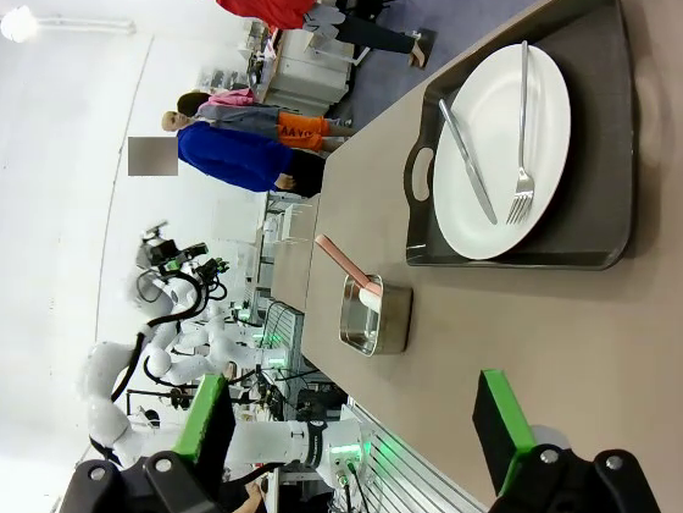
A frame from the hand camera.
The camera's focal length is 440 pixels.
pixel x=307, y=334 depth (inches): 48.6
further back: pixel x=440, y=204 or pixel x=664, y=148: pixel x=440, y=204
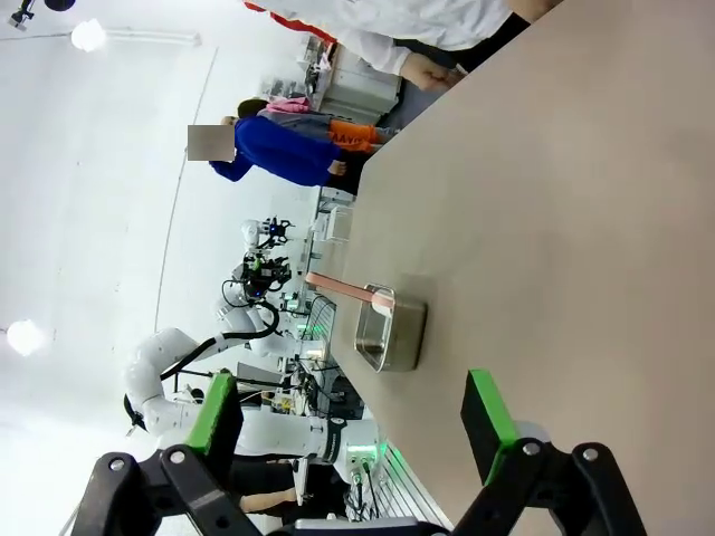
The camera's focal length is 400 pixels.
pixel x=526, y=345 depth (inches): 13.9
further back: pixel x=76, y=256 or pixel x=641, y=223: pixel x=76, y=256
